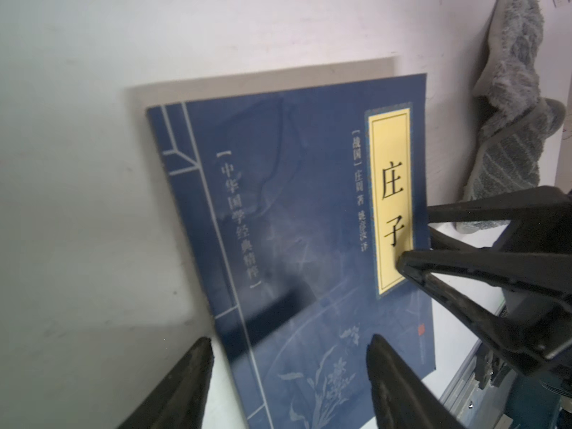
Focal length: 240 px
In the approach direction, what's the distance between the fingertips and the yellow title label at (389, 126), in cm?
6.3

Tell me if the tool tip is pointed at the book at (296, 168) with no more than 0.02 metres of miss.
No.

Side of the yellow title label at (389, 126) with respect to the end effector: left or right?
right

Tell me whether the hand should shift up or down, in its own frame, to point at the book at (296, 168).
up

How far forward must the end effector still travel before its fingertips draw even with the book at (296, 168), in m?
0.033

